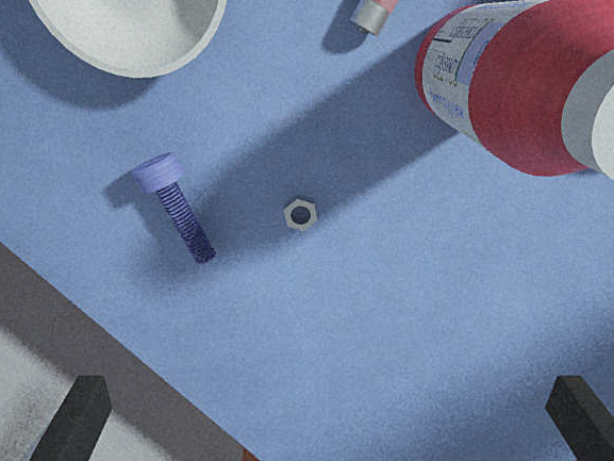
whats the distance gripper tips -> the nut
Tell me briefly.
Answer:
Roughly 13.7 centimeters.
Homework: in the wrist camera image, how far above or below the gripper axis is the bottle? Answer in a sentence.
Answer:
Jog 6.6 centimeters up.
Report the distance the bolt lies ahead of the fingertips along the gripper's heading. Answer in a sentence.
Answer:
The bolt is 12.7 centimeters ahead.
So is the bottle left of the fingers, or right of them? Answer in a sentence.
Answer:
For the bottle, it's right.
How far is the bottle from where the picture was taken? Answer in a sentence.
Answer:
It's 11.5 centimeters away.
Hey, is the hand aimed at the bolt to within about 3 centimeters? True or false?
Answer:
false
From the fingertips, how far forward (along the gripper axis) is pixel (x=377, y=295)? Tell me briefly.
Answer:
About 14.0 centimeters.
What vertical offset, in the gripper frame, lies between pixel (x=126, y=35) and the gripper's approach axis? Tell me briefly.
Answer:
7.3 centimeters up in the tool frame.
